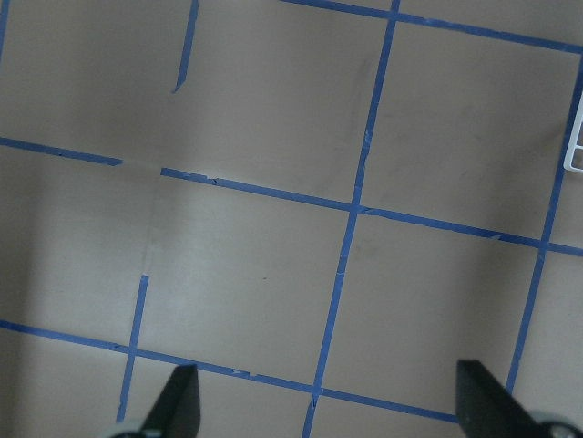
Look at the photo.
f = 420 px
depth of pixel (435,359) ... 53.7 cm
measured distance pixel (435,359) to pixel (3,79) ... 66.1 cm
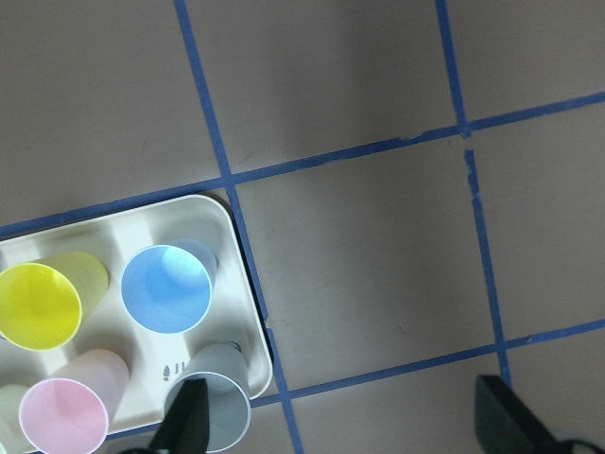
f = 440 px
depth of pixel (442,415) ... 48.5 cm
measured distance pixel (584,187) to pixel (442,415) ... 28.5 cm
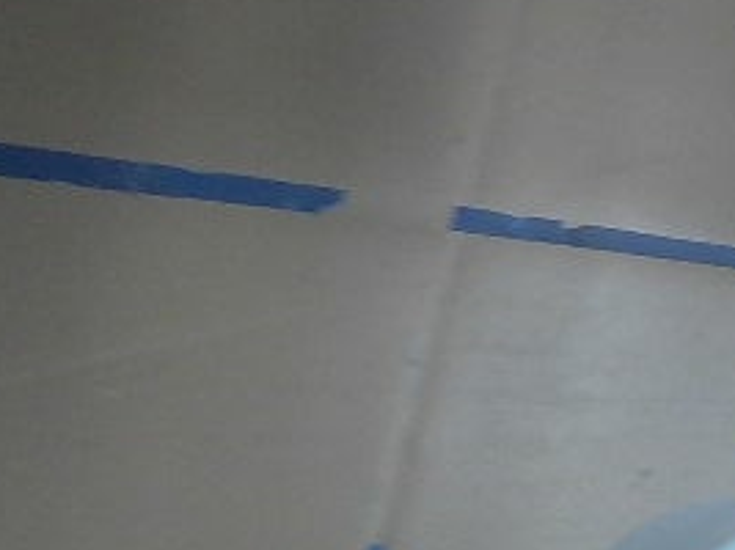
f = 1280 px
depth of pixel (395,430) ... 54.9 cm
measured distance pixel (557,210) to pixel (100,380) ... 22.2 cm
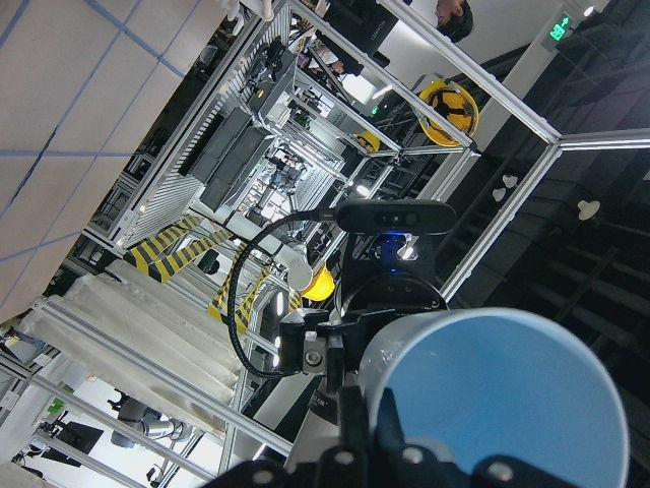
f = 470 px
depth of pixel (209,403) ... 155.5 cm
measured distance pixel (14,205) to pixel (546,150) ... 130.7 cm
